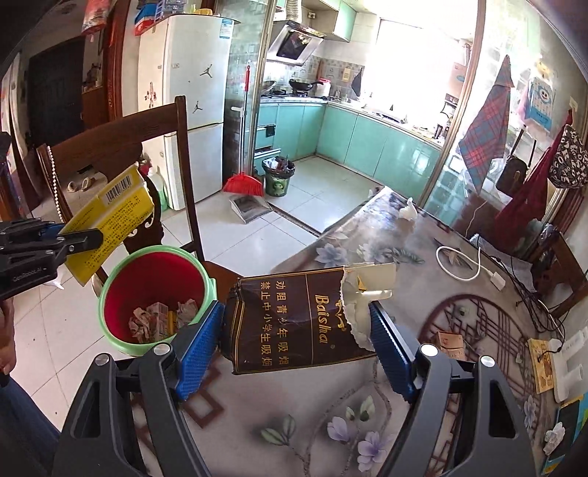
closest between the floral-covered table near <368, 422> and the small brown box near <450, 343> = The floral-covered table
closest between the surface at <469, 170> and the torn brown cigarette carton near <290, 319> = The torn brown cigarette carton near <290, 319>
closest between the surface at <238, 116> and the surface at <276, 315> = The surface at <276, 315>
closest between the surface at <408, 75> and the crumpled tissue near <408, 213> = The crumpled tissue near <408, 213>
